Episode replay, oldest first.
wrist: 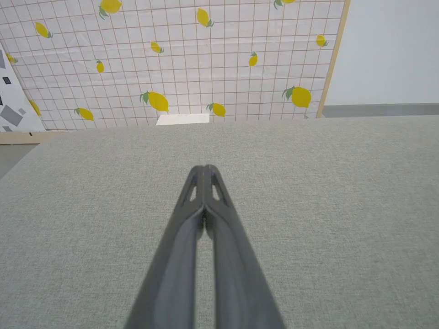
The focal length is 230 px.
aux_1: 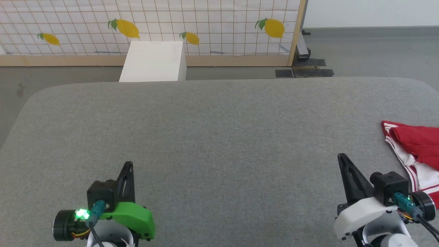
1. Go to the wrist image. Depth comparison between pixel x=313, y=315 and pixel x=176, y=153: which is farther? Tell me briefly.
Farther: pixel x=176, y=153
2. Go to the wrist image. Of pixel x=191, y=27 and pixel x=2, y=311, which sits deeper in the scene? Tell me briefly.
Pixel x=191, y=27 is deeper.
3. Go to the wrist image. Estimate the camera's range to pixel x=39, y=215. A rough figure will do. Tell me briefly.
Approximately 0.26 m.
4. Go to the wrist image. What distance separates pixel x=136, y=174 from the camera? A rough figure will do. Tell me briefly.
Roughly 0.31 m from the viewpoint.
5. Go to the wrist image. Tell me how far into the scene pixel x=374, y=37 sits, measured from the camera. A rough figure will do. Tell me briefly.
0.94 m, roughly.
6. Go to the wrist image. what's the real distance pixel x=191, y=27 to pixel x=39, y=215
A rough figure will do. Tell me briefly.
About 0.74 m.
